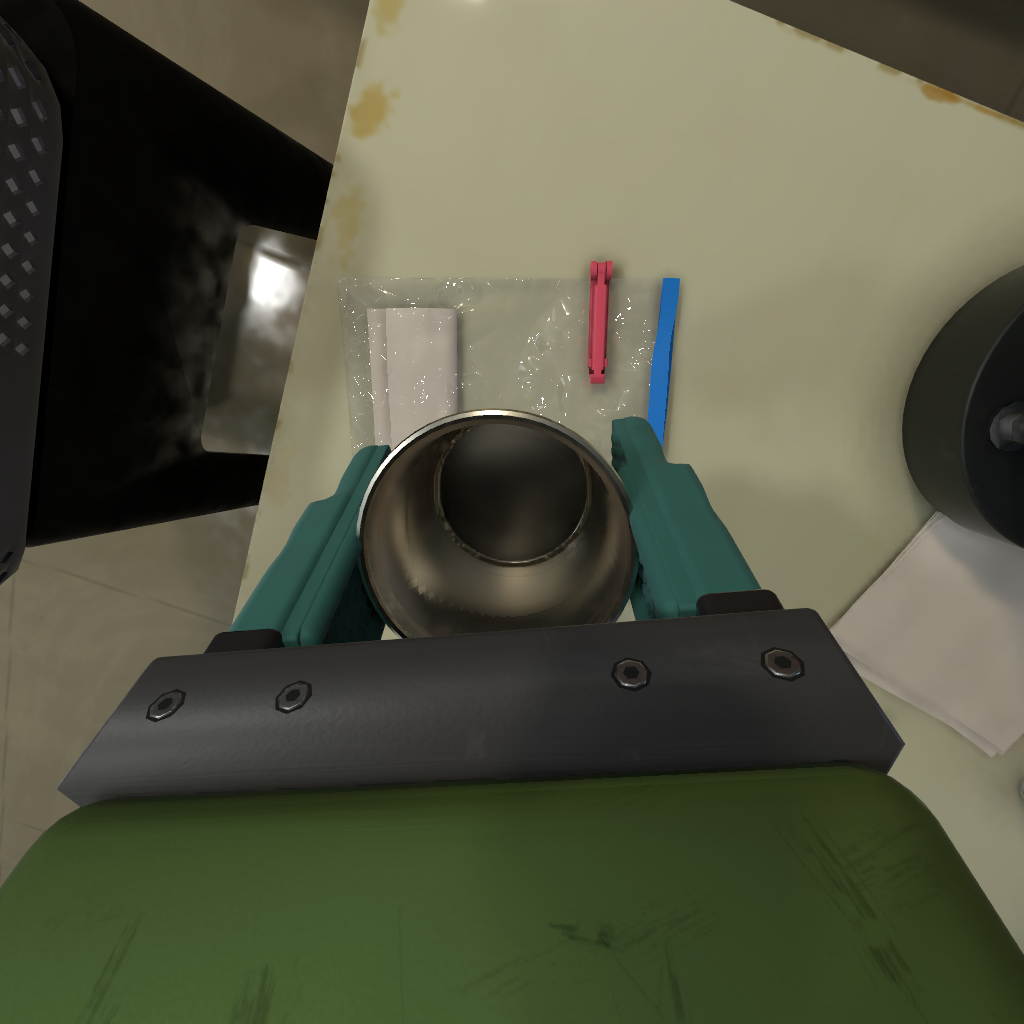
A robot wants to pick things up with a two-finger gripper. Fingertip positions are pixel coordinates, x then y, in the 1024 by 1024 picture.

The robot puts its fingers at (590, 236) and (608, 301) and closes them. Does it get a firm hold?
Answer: No

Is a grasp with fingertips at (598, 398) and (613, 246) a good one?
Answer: Yes

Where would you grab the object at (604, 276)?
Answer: [[575, 317], [625, 313]]

